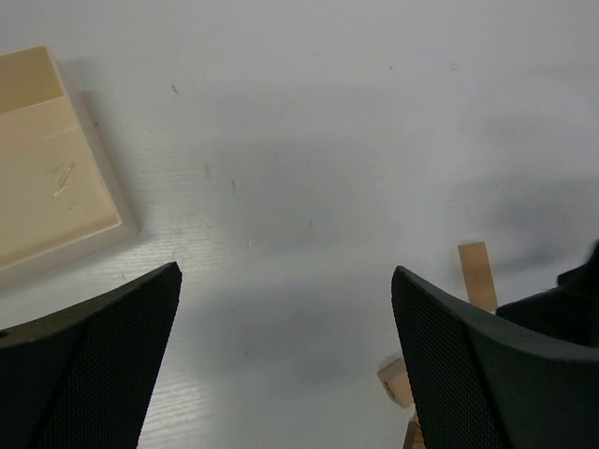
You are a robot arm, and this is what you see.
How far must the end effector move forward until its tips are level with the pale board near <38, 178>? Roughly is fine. 0.15 meters.
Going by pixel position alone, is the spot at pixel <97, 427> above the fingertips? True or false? False.
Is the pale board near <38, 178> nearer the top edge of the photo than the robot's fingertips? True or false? True.
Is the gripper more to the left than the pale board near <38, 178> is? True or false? False.
